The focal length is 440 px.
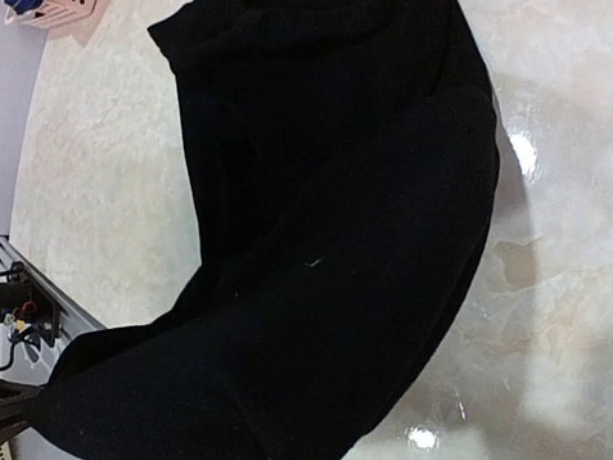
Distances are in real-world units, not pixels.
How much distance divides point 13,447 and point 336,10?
3.119ft

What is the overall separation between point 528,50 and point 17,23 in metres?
0.793

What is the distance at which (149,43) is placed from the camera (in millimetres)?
440

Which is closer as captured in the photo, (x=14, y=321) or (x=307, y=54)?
(x=307, y=54)

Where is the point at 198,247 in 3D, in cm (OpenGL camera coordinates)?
(-9.5, -1.5, -37.8)

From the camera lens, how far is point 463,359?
249 millimetres

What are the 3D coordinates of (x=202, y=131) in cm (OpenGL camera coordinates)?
(-8.5, 8.0, -34.5)

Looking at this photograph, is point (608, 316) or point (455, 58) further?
point (455, 58)

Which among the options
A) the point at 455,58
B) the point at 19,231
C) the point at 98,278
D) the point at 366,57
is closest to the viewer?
the point at 455,58

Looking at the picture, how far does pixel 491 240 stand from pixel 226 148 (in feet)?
0.670

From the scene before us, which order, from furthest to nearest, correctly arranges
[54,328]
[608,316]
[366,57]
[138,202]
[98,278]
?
1. [54,328]
2. [98,278]
3. [138,202]
4. [366,57]
5. [608,316]

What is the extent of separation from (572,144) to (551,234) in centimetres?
5.3

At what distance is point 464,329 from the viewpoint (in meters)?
0.250

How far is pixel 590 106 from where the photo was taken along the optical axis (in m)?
0.211

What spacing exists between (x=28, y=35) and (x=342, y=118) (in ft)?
2.322

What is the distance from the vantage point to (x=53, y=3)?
18.67 inches

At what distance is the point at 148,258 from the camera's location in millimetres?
418

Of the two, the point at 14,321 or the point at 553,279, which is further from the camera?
the point at 14,321

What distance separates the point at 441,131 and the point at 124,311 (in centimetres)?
37.1

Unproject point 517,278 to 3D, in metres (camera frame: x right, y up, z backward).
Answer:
(0.123, -0.028, -0.234)

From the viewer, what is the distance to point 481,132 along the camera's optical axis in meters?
0.223

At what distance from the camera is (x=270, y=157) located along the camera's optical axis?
0.309 metres

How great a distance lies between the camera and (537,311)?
8.91 inches
